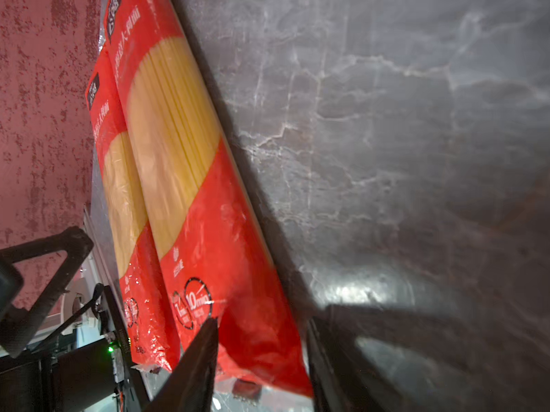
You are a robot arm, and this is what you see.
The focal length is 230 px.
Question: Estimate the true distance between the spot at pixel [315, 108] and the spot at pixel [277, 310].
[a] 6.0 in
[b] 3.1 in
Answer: [b] 3.1 in

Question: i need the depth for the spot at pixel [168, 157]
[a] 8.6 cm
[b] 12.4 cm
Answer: [b] 12.4 cm

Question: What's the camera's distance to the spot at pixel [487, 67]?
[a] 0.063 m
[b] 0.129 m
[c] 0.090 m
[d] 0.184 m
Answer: [a] 0.063 m

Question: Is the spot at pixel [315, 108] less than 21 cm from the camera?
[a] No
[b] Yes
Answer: [b] Yes

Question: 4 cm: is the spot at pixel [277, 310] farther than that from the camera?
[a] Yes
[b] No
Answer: [a] Yes

